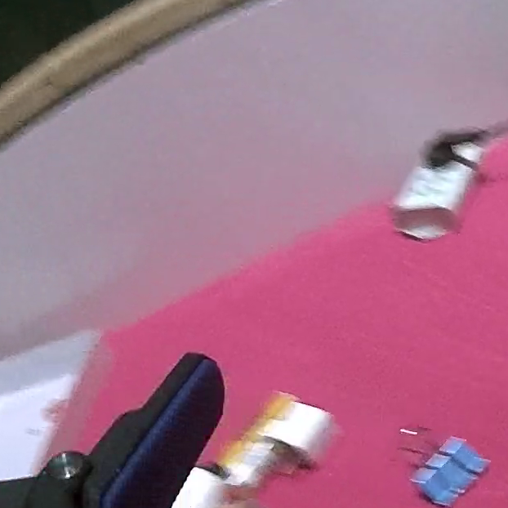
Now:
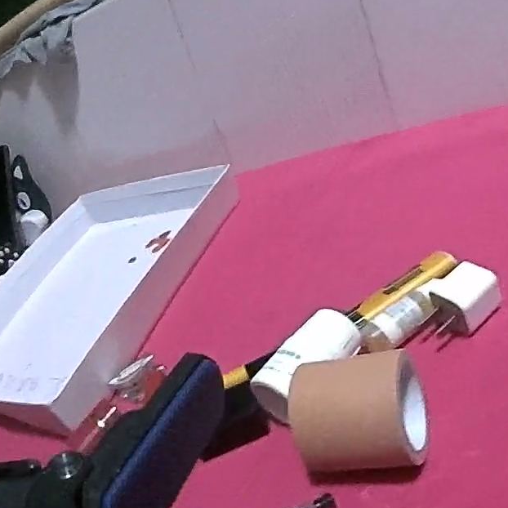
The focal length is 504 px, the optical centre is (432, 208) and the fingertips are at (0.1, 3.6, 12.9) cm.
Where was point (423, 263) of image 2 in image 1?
[266, 407]
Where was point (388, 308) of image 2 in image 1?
[244, 457]
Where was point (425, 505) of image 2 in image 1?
out of view
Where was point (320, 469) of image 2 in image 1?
out of view
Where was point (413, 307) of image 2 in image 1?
[266, 452]
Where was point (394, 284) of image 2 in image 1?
[247, 432]
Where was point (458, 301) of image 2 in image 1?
[295, 443]
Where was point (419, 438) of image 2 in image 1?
out of view
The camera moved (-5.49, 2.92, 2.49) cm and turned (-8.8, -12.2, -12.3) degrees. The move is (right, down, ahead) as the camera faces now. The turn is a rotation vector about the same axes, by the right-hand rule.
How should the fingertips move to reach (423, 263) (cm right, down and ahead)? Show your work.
Same point in image 1: (266, 407)
Lens distortion: too large to triangulate
Depth by eye: about 31.5 cm
Right of the camera = (x - centre x) * depth / focal length = (423 - 432) * 31.5 / 504 = -0.6 cm
Down from the camera = (y - centre y) * depth / focal length = (263 - 208) * 31.5 / 504 = 3.4 cm
From the fingertips = (right, down, depth) - fingertips = (-0.6, 3.4, 31.5) - (0.1, 3.6, 12.9) = (-0.7, -0.2, 18.6) cm
Would closing now pinch that exact spot? no
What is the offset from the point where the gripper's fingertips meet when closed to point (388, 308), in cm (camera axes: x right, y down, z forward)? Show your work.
Same point in image 1: (244, 457)
Lens distortion: too large to triangulate
Depth by eye: about 27.8 cm
Right of the camera = (x - centre x) * depth / focal length = (388 - 432) * 27.8 / 504 = -2.4 cm
Down from the camera = (y - centre y) * depth / focal length = (308 - 208) * 27.8 / 504 = 5.5 cm
From the fingertips = (right, down, depth) - fingertips = (-2.4, 5.5, 27.8) - (0.1, 3.6, 12.9) = (-2.5, 1.9, 14.9) cm
Would closing now pinch that exact spot? no
